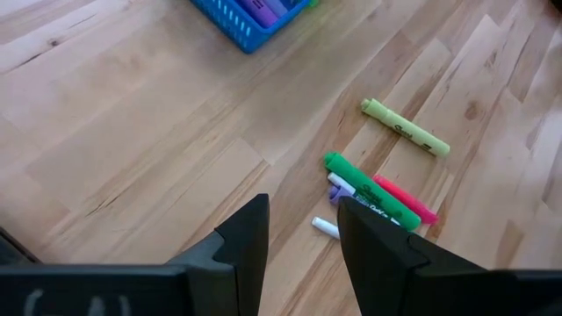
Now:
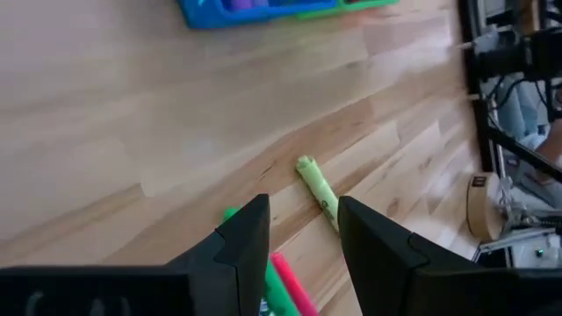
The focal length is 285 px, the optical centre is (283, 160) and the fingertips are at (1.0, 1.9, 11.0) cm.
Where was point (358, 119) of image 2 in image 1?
[399, 53]
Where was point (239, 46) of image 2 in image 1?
[281, 48]
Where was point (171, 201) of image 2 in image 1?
[287, 163]
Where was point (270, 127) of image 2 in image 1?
[329, 90]
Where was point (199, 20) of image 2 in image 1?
[250, 45]
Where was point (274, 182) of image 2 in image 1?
[350, 127]
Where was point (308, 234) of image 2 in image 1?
[397, 156]
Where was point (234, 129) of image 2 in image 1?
[304, 103]
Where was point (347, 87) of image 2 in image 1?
[375, 34]
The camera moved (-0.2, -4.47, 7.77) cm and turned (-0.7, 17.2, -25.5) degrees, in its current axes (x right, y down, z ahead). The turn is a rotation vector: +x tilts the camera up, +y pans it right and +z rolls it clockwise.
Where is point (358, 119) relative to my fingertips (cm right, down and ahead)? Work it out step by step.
Same point in image 1: (399, 53)
Lens distortion: small
Corrected for the turn = (399, 53) rotated by (0.7, -17.2, 25.5) degrees = (342, 96)
Shift in y = 96 − 119 = -23 px
Pixels from centre = 96 − 160 = -64 px
Depth = (focal length × move down − pixels from centre × move ahead) / shift = (285 × (-4.47) − (-64) × 7.77) / (-23) = (-1273.95 − (-497.28)) / (-23) = -776.67 / (-23) = 33.8 cm
Right of the camera = (x − centre x) × depth / focal length = (358 − 283) × 33.8 / 285 = 8.9 cm
Down from the camera = (y − centre y) × depth / focal length = (119 − 160) × 33.8 / 285 = -4.9 cm
From the fingertips = (right, down, depth) − fingertips = (8.9, -4.9, 33.8) − (1.0, 1.9, 11.0) = (7.9, -6.8, 22.8) cm
Between the fingers? no
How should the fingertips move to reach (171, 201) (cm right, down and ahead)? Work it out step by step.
Same point in image 1: (287, 163)
Lens distortion: small
Corrected for the turn = (287, 163) rotated by (0.7, -17.2, 25.5) degrees = (201, 142)
Shift in y = 142 − 201 = -59 px
Pixels from centre = 142 − 160 = -18 px
Depth = (focal length × move down − pixels from centre × move ahead) / shift = (285 × (-4.47) − (-18) × 7.77) / (-59) = (-1273.95 − (-139.86)) / (-59) = -1134.09 / (-59) = 19.2 cm
Right of the camera = (x − centre x) × depth / focal length = (171 − 283) × 19.2 / 285 = -7.5 cm
Down from the camera = (y − centre y) × depth / focal length = (201 − 160) × 19.2 / 285 = 2.8 cm
From the fingertips = (right, down, depth) − fingertips = (-7.5, 2.8, 19.2) − (1.0, 1.9, 11.0) = (-8.5, 0.9, 8.2) cm
Between the fingers? no
